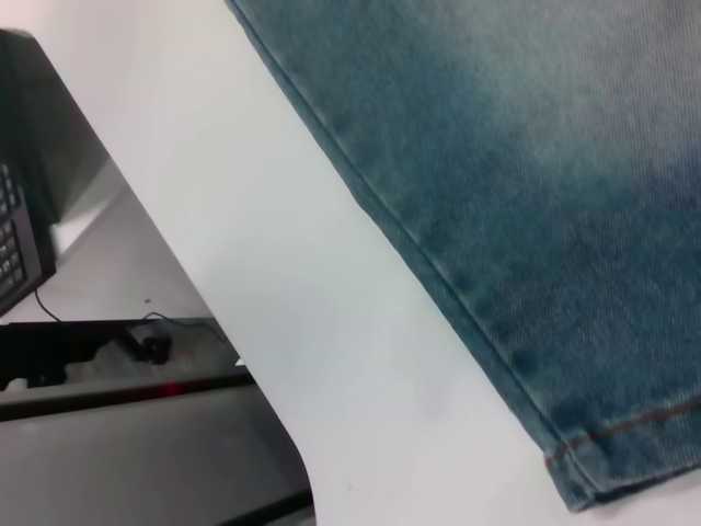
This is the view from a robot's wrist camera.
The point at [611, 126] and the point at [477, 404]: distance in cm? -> 10.6 cm
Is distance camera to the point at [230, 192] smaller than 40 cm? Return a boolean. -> true
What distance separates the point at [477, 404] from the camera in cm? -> 24.1 cm
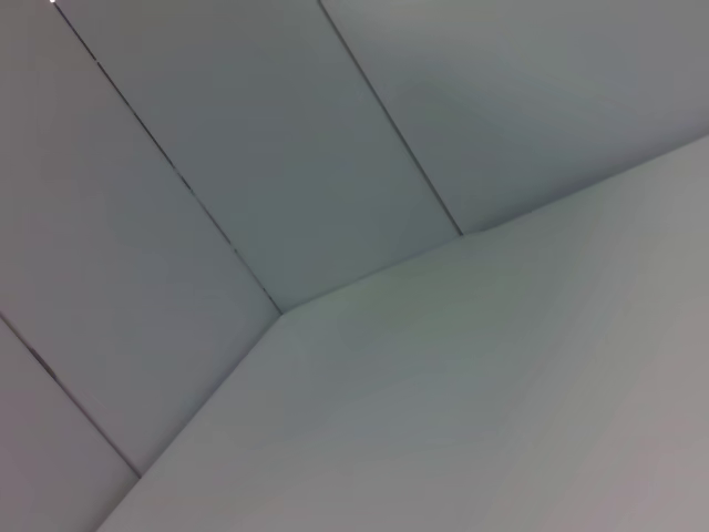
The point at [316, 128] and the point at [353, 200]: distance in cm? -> 12.1 cm
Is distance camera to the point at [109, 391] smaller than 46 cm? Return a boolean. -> false
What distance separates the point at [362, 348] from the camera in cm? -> 84.5 cm
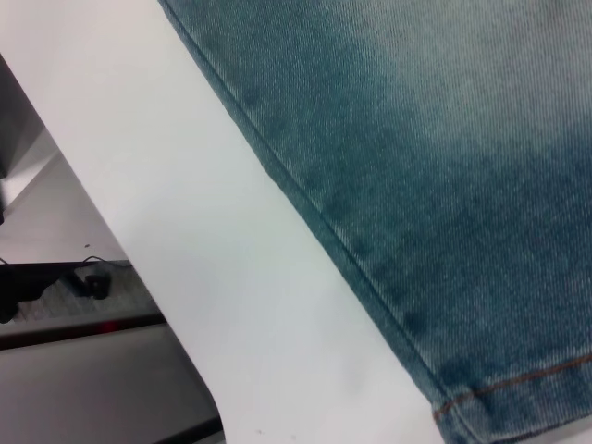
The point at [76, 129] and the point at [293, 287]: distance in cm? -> 16.7 cm
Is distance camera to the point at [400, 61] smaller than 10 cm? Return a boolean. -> false
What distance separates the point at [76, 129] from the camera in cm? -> 32.1 cm
